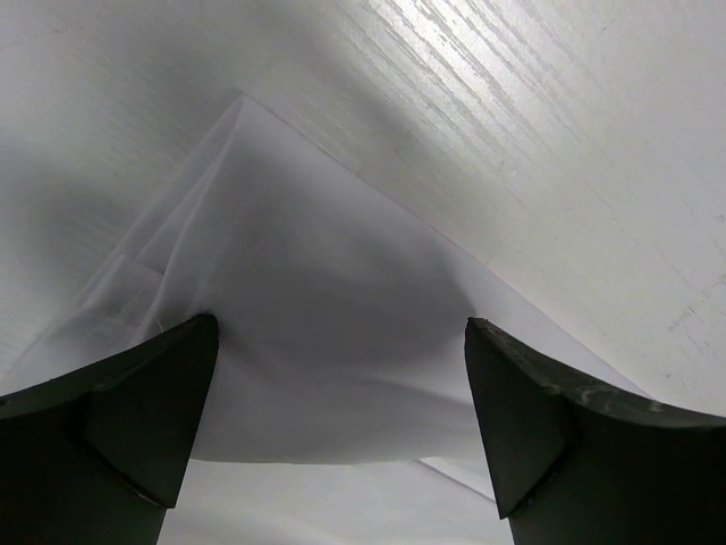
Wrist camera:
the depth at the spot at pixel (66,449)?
about 7.4 centimeters
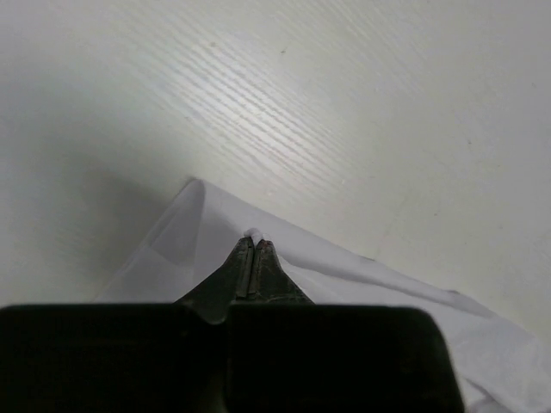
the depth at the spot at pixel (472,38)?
about 24.0 centimeters
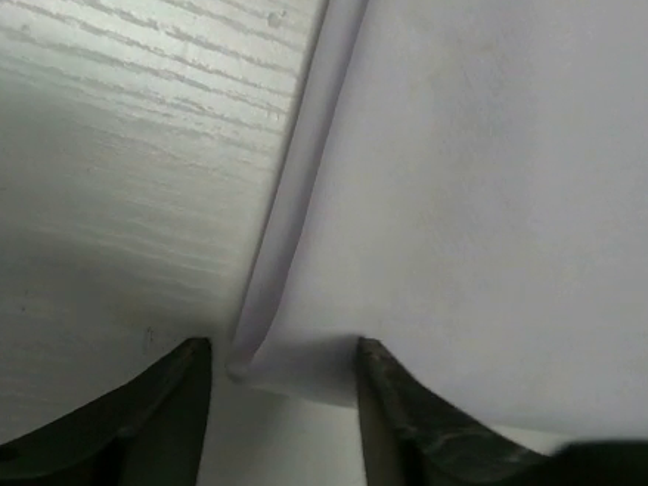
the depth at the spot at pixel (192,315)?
about 14.5 centimeters
